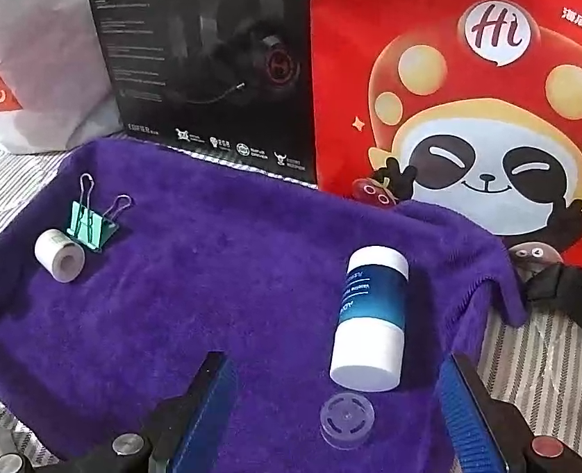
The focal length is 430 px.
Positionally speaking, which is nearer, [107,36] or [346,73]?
[346,73]

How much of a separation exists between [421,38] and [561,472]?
201 millimetres

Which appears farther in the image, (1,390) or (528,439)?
(1,390)

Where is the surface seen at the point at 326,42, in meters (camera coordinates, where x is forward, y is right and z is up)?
(0.224, 0.018, 0.110)

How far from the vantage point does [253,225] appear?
296mm

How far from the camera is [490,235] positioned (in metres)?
0.227

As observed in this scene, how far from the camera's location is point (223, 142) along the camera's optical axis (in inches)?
13.59

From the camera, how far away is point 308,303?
25.6cm

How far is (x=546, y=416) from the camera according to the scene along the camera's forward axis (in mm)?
196

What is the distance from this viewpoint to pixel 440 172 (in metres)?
0.239

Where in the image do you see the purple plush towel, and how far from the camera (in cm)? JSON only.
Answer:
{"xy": [226, 294], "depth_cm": 26.5}

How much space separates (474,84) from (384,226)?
0.331 ft

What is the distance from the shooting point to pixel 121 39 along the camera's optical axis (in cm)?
31.1

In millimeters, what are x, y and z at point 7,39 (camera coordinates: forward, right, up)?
(269, -240, 163)

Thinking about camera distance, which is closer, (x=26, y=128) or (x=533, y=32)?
(x=533, y=32)

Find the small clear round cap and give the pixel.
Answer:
(347, 421)

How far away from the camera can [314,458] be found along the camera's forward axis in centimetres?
19.5

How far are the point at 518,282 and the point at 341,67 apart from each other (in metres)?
0.165

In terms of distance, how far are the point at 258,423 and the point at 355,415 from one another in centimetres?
5.3
